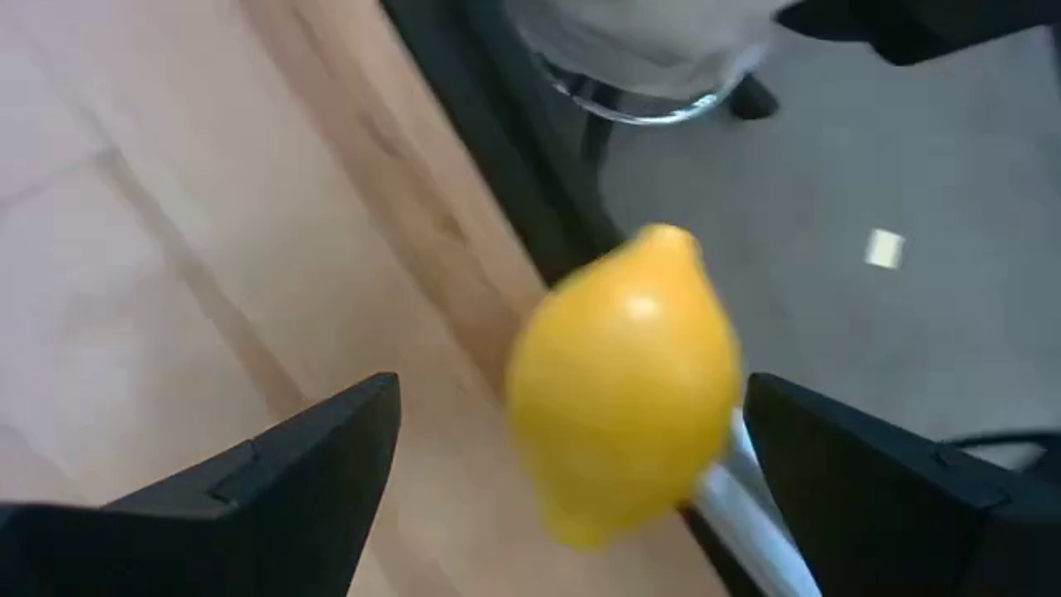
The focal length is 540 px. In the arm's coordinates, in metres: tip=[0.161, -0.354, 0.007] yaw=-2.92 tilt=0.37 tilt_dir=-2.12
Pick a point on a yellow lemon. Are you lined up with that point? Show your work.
Yellow lemon: pixel (622, 385)
Spot straight below the gripper: (583, 397)
Gap right in the picture ≈ 0.001 m
Gap up in the picture ≈ 0.007 m
Picture right, in the arm's axes = (cos(yaw), sin(yaw)) = (cos(-2.92), sin(-2.92)) = (-0.976, -0.220)
Picture up, in the arm's axes = (-sin(yaw), cos(yaw)) = (0.220, -0.976)
Move = gap right · picture right + gap up · picture up = 0.001 · (-0.976, -0.220) + 0.007 · (0.220, -0.976) = (0.001, -0.007) m
Target = tip + move = (0.161, -0.354) + (0.001, -0.007) = (0.162, -0.361) m
Distance to move = √(0.001² + (-0.007)²) = 0.007 m
Lined up (within 0.02 m)? 0.007 < 0.02, so yes
